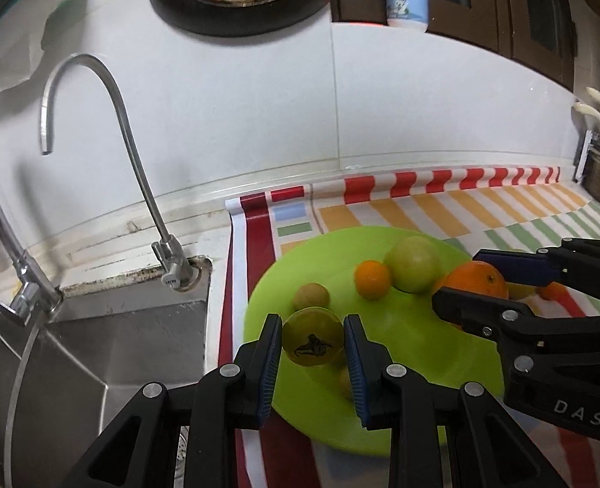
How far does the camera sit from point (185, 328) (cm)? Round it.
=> approx. 24 cm
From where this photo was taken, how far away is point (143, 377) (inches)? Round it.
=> approx. 8 in
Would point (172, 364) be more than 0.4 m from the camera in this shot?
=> no
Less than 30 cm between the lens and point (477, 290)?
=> yes
